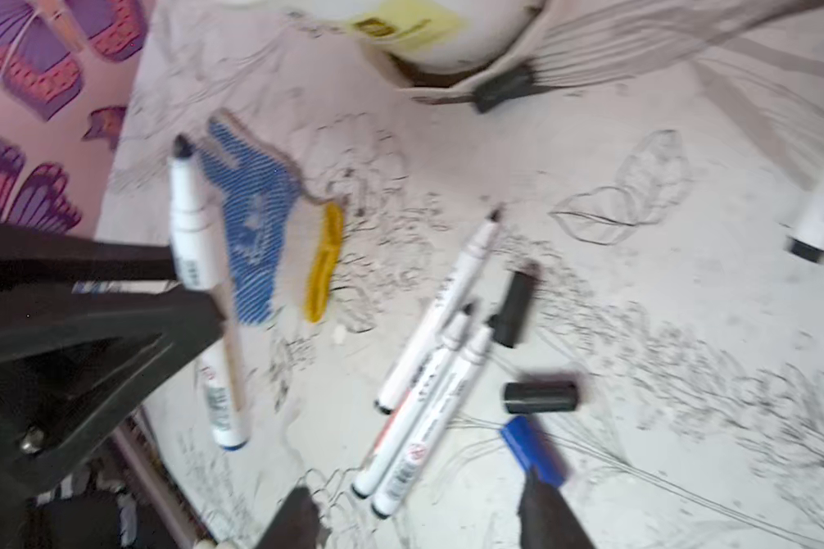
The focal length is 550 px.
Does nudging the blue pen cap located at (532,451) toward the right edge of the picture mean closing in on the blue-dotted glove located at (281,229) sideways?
no
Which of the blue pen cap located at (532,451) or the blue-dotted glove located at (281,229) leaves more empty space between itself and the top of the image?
the blue pen cap
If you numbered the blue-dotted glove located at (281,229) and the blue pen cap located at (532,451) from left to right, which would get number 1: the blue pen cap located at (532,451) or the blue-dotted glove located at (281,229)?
the blue-dotted glove
